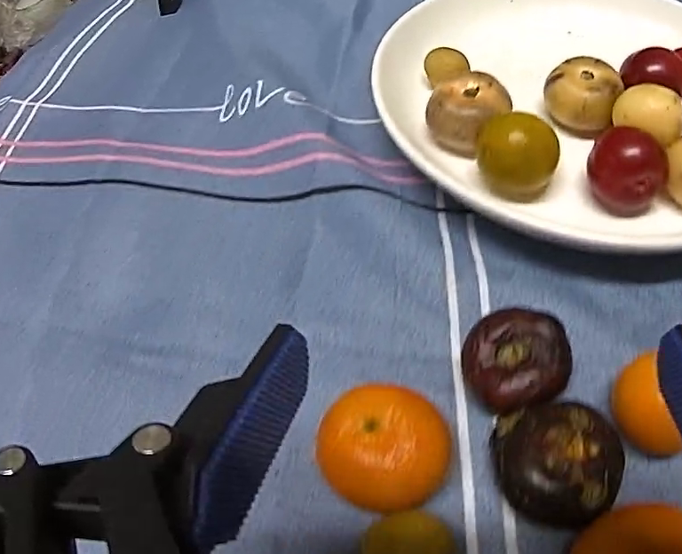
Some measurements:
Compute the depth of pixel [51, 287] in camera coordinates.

26.1cm

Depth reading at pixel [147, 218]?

27.8cm

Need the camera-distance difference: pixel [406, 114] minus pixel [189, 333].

3.7cm

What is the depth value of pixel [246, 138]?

30.5cm

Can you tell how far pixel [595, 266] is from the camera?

22.5cm

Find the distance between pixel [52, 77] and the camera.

37.3cm

